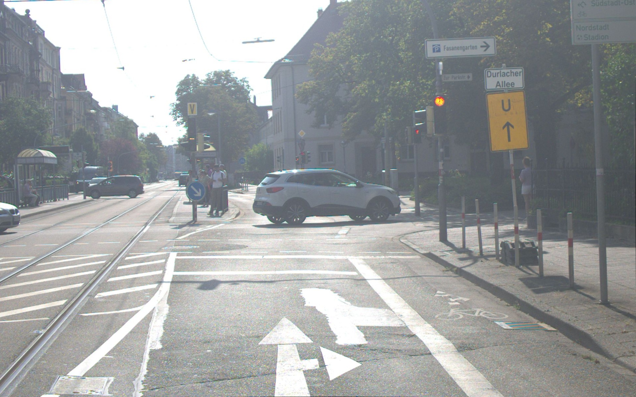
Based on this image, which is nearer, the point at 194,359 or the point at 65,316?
the point at 194,359

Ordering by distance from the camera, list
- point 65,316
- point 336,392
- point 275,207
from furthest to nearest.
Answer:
point 275,207 > point 65,316 > point 336,392

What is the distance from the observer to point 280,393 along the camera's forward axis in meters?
8.15

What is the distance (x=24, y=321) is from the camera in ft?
39.0

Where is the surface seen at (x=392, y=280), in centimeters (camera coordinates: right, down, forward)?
(110, 124, 1642)

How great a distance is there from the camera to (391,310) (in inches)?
512

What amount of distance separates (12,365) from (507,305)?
6572 millimetres

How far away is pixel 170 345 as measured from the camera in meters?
10.4

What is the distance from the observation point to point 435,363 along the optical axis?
9.34 meters

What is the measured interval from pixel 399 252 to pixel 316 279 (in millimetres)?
5976

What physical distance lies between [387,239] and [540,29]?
27.9 feet

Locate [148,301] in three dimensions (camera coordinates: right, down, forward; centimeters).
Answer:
(-201, 128, 1361)

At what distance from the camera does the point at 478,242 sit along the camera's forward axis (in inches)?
896

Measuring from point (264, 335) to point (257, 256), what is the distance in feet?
31.6

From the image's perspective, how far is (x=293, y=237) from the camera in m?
26.8

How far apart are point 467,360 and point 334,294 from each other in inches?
196

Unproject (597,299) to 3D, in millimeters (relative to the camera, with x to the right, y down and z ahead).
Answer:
(3147, 1167, 12687)

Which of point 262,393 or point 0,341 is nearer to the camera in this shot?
point 262,393

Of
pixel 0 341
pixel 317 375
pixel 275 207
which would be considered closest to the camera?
pixel 317 375

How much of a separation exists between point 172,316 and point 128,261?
308 inches

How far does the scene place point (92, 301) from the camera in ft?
43.6

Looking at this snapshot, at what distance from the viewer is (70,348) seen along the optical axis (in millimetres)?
9953

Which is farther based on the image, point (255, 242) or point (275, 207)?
point (275, 207)
